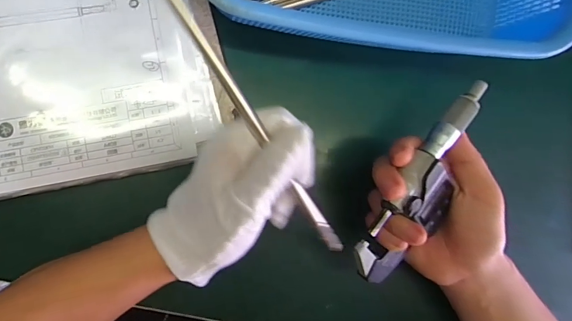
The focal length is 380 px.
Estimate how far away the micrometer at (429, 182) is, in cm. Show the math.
Edges: (486, 84), (365, 280)
True span ≈ 16.2 cm
Apparent span = √((486 - 365)² + (280 - 84)²) = 230 px
Depth = focal length × true span / apparent span = 380 × 16.2 / 230 = 26.8 cm
